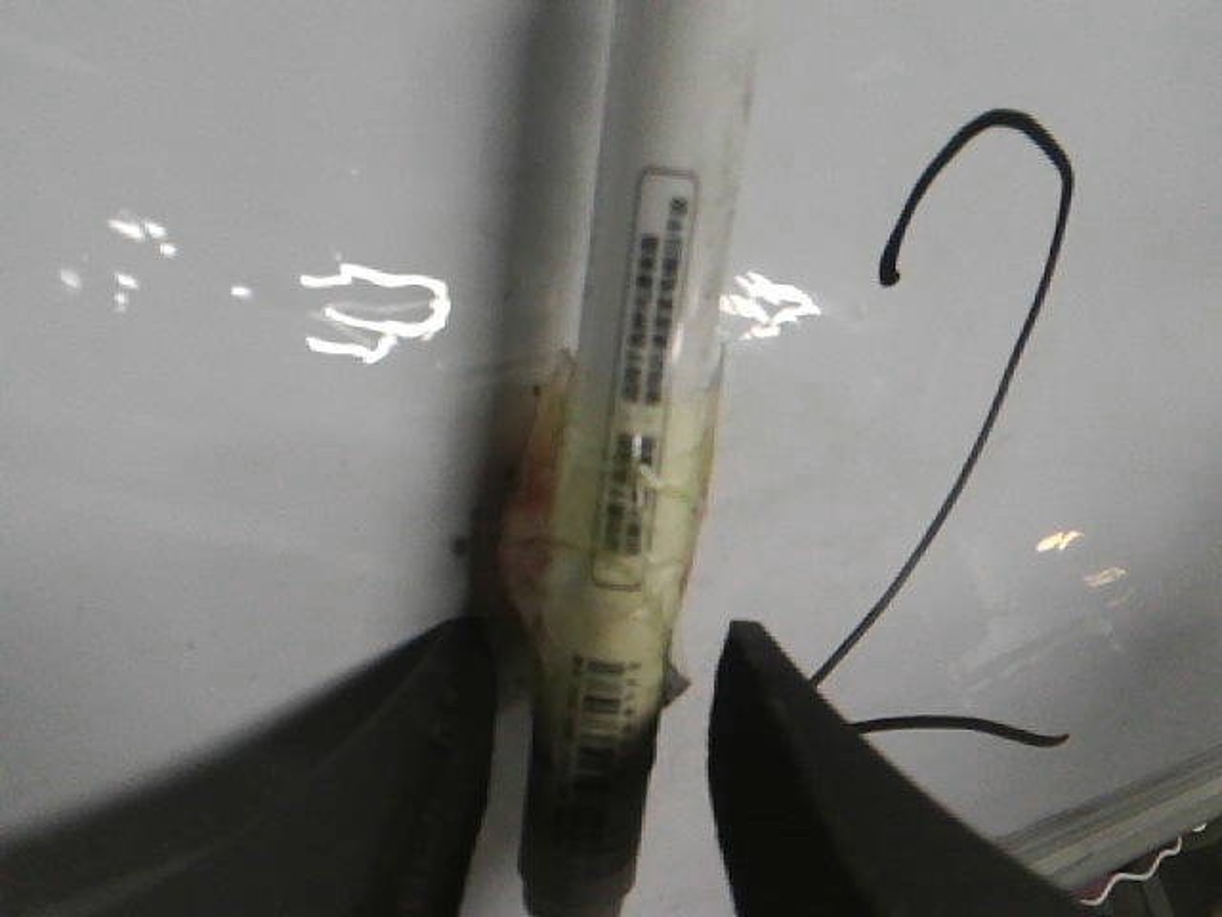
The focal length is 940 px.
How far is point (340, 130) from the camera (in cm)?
9.6
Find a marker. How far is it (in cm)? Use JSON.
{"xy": [634, 457], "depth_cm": 9.1}
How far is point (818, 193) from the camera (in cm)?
13.3
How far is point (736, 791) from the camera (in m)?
0.08
